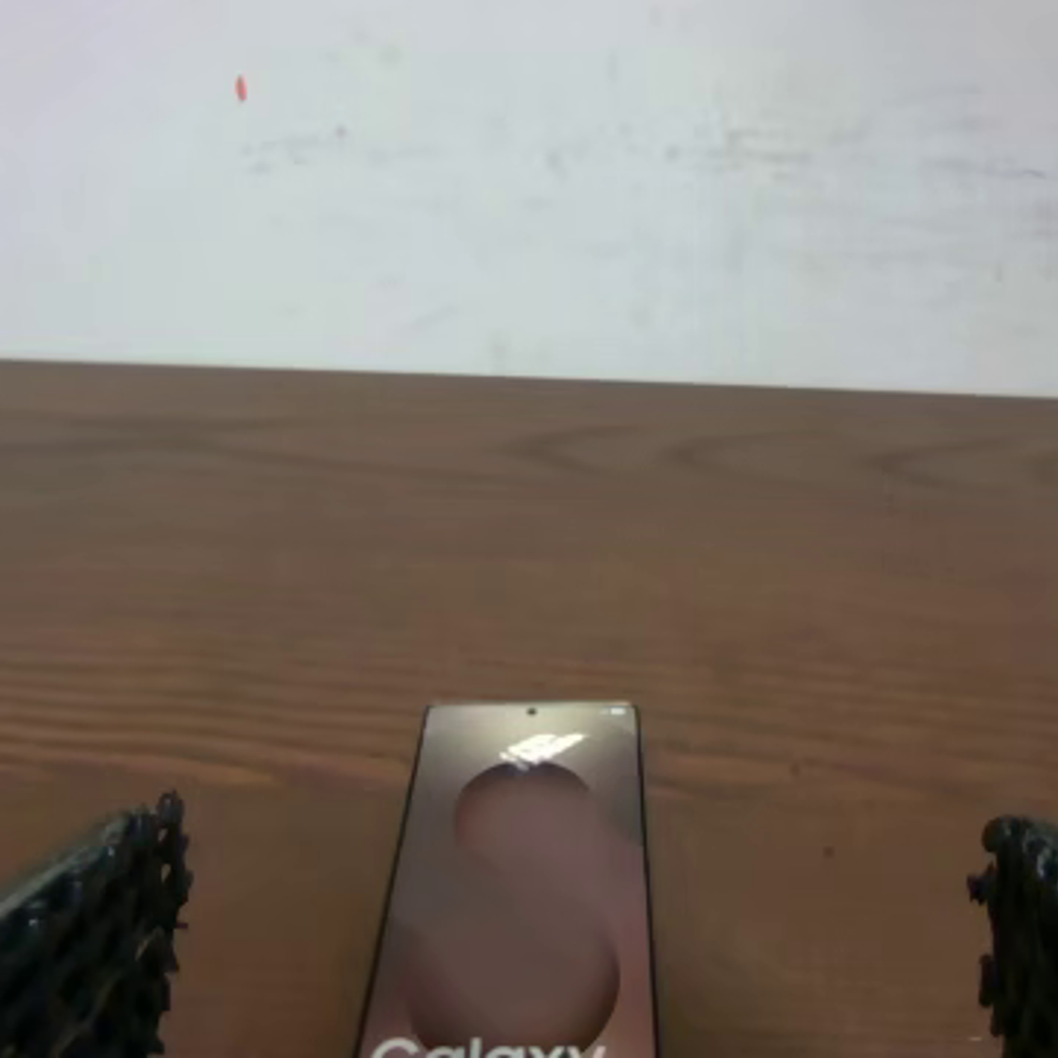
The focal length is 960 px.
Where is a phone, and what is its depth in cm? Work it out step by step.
Location: (512, 971)
Edge pixels: (392, 880), (648, 880)
Span in pixels = 648 - 392 = 256 px
True span ≈ 7.6 cm
Depth = focal length × true span / span in pixels = 960 × 7.6 / 256 = 28.5 cm
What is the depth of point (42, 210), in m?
0.551
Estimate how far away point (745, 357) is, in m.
0.608
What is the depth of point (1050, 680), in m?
0.380
